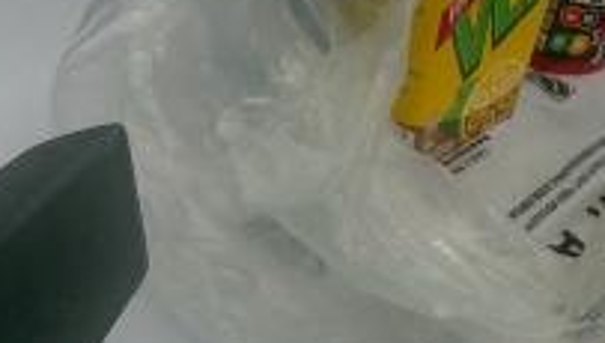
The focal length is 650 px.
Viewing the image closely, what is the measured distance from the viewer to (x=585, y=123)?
0.822ft

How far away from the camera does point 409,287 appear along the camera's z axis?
135mm

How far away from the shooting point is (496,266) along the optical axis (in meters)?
0.149

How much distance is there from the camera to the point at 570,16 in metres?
0.253

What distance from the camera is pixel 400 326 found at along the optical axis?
0.567 feet

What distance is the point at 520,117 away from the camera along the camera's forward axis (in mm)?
251

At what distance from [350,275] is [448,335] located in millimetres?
28

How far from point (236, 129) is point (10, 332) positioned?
0.078 m

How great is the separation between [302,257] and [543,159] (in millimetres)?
102

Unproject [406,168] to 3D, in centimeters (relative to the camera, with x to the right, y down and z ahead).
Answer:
(2.7, -0.1, 16.5)

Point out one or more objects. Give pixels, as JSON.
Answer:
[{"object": "plastic bag", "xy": [368, 305]}]

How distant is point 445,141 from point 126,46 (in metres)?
0.107

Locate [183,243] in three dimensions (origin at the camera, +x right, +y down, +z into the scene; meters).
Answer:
(-0.032, 0.020, 0.189)

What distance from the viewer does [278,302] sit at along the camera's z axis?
179 mm

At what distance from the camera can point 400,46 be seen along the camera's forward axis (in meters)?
0.160

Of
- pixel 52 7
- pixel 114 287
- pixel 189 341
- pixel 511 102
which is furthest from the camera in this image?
pixel 52 7

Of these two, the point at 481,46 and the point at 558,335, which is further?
the point at 481,46

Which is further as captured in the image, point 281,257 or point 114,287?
point 281,257
